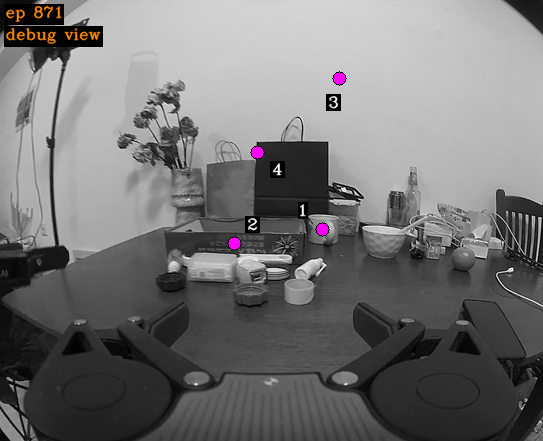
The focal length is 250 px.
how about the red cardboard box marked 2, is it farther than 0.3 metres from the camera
yes
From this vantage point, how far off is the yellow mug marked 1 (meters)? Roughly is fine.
0.72 metres
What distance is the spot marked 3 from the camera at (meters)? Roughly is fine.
0.81 metres
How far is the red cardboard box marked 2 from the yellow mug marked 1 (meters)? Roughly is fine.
0.29 metres
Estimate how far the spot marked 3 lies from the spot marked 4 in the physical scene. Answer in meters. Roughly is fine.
0.46 metres
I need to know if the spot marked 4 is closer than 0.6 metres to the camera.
no
